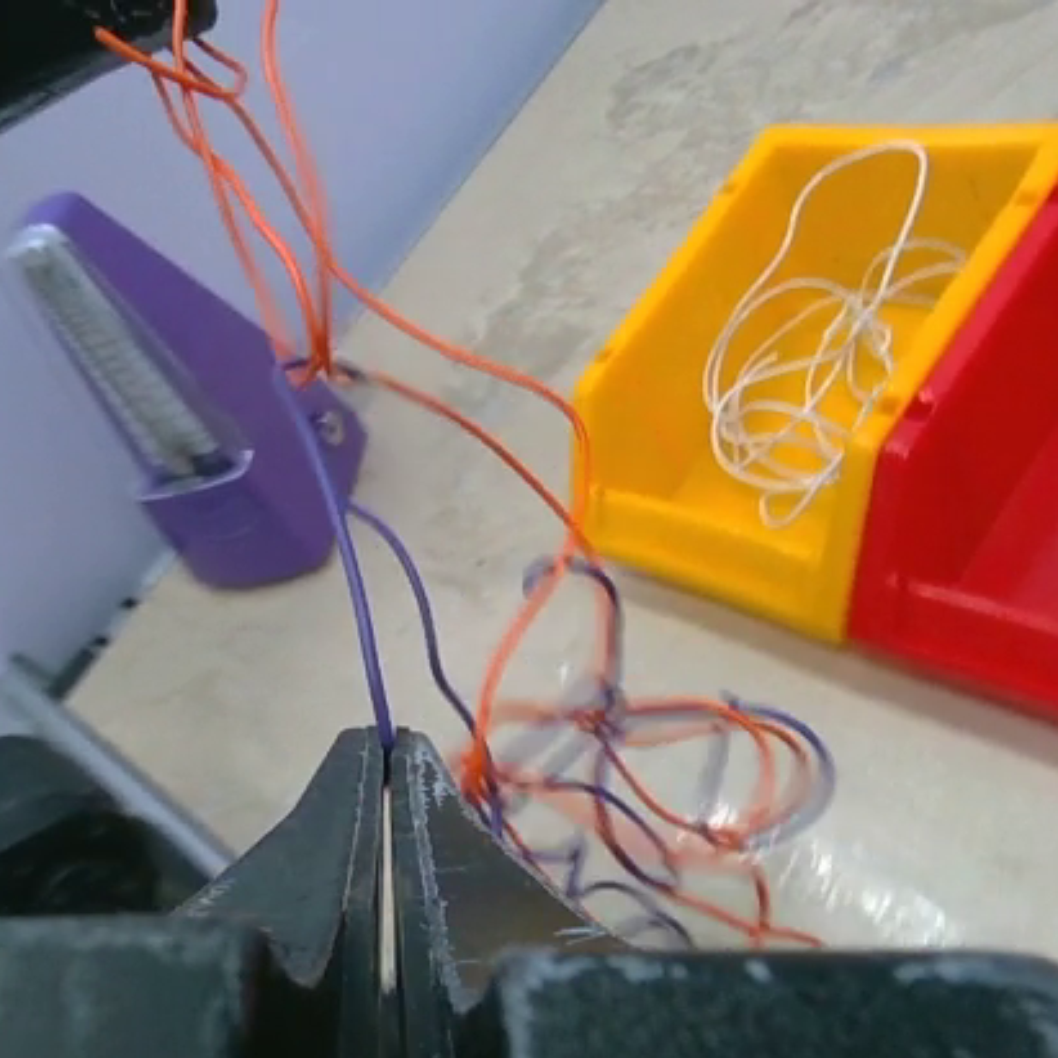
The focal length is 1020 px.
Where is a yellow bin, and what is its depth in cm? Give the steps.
Location: (668, 513)
Edge pixels: (675, 582), (896, 126)
Span in pixels = √((896 − 675)² + (582 − 126)²) = 507 px
Physical span ≈ 18.5 cm
Depth = focal length × physical span ÷ span in pixels = 1020 × 18.5 ÷ 507 = 37.2 cm
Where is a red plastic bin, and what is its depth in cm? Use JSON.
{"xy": [1033, 526], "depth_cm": 34.2}
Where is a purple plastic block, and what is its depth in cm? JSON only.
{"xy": [250, 526], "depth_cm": 51.2}
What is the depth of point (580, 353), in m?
0.51
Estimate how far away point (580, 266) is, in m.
0.55
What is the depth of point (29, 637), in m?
0.64
